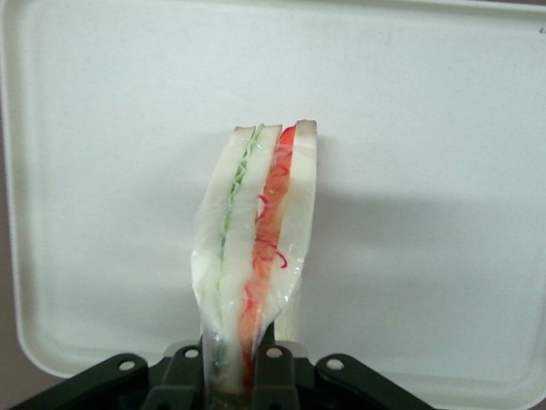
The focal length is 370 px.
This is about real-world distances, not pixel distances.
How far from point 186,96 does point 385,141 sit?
12.8cm

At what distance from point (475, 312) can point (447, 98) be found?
0.147m

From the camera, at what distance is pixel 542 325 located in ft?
0.833

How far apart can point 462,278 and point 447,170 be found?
0.076m

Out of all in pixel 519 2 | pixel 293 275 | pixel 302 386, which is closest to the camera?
pixel 302 386

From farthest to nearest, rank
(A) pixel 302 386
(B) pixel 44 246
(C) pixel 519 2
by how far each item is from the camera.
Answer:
(B) pixel 44 246 > (C) pixel 519 2 > (A) pixel 302 386

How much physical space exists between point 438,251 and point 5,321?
311 mm

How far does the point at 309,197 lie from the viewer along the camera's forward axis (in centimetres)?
15.3

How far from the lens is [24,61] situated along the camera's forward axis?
0.735 ft

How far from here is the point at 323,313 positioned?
0.251 metres

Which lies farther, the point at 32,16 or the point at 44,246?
the point at 44,246

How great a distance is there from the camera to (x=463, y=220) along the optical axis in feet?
0.787

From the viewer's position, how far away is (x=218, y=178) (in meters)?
0.164

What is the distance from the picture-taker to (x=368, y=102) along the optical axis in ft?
0.741

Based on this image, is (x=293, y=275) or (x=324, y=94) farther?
(x=324, y=94)

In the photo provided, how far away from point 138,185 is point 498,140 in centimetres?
23.3

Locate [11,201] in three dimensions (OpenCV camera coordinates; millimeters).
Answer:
(-175, -2, 242)

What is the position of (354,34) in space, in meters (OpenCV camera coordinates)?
(0.049, -0.103, 0.219)

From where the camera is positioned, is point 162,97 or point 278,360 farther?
point 162,97

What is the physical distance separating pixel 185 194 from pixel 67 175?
3.12 inches

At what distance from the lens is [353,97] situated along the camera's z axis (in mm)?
225

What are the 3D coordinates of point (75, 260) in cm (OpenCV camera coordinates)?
(-13.6, 3.9, 24.9)

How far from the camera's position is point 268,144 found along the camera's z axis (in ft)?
0.592
